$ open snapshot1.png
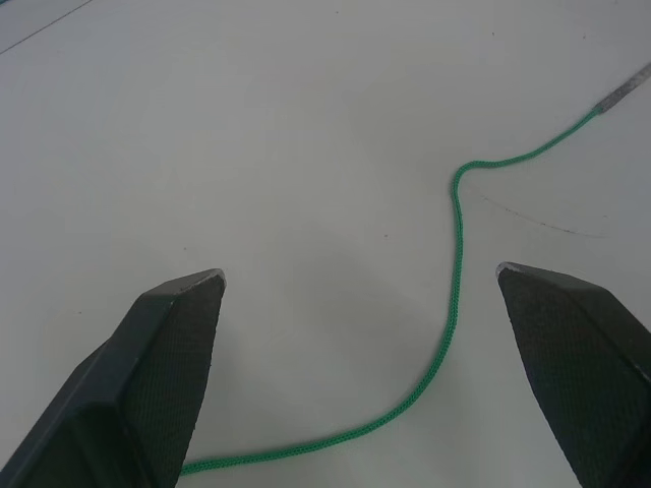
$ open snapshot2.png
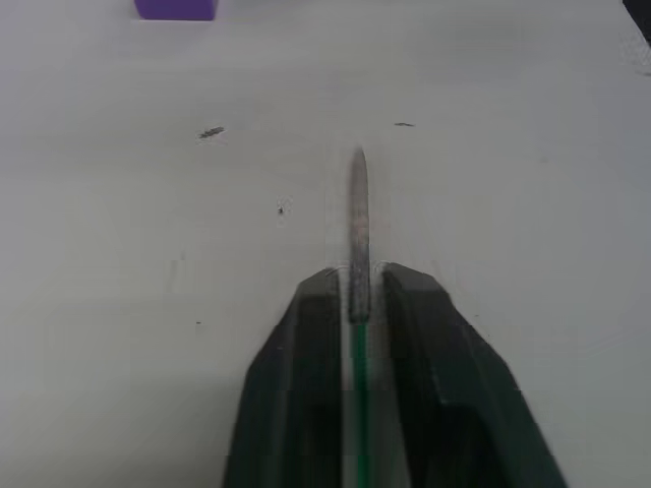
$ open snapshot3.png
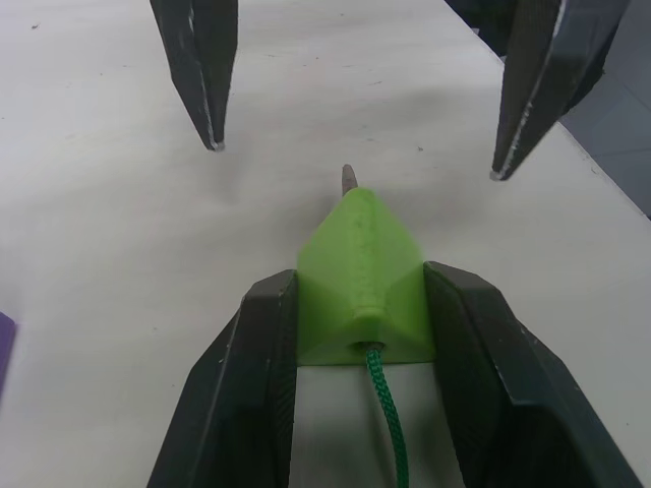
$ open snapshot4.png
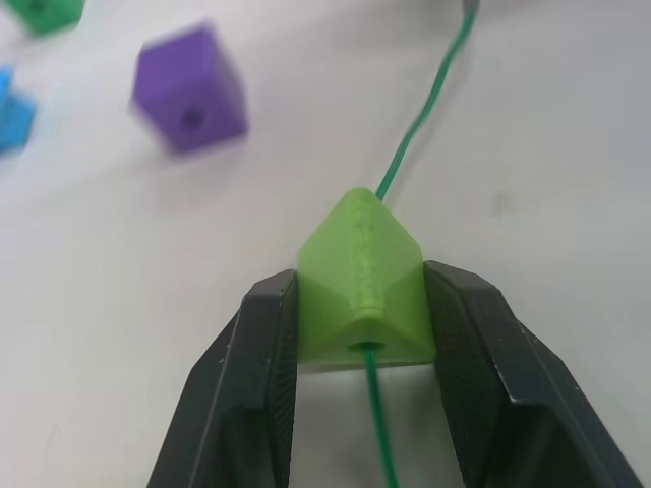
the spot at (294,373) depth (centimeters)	8.2
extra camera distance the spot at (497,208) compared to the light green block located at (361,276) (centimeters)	2.8
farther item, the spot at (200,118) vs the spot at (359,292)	spot at (200,118)
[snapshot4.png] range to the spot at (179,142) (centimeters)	14.3
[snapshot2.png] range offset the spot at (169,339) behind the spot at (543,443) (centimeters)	4.1
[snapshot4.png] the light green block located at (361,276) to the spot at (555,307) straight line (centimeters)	4.8
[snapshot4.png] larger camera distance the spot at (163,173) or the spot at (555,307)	spot at (163,173)
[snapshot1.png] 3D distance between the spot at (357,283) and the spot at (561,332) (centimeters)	8.3
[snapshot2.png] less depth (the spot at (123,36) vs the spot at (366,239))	spot at (366,239)
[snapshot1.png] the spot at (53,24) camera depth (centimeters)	24.2
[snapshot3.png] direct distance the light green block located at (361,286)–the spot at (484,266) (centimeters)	4.3
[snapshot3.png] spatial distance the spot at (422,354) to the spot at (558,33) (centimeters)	6.9
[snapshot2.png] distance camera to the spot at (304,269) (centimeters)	10.5
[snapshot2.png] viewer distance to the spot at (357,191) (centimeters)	11.8
